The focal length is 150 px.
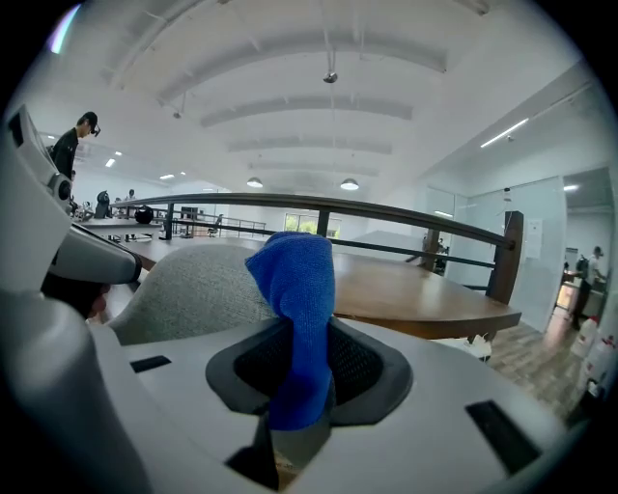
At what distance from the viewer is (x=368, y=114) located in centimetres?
252.0

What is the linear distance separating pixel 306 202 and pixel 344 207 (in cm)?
20.9

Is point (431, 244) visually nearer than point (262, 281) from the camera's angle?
No

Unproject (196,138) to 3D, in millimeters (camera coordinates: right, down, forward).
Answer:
(-3306, -3174, 3082)

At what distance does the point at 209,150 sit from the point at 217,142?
1.324 feet

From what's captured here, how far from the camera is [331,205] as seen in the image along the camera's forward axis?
0.772 m

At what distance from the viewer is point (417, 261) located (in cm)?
204.0

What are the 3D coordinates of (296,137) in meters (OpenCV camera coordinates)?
(-0.362, -3.242, 3.771)

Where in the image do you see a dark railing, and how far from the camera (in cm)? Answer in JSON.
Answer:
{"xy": [337, 205], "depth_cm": 76.7}

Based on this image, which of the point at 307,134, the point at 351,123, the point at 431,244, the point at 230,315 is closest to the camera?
the point at 230,315

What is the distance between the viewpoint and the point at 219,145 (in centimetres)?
391.9

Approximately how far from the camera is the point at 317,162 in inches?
186.20

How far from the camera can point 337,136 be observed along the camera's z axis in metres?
3.497

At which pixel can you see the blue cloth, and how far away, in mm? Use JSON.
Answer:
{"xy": [294, 288], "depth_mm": 87}

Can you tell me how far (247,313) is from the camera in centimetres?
13.2

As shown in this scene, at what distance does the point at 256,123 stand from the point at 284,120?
80.0 centimetres

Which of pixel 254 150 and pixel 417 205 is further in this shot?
pixel 254 150

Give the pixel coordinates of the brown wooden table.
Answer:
[416,285]

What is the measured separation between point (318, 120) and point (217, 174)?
390.6 centimetres

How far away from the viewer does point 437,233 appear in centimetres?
186.0
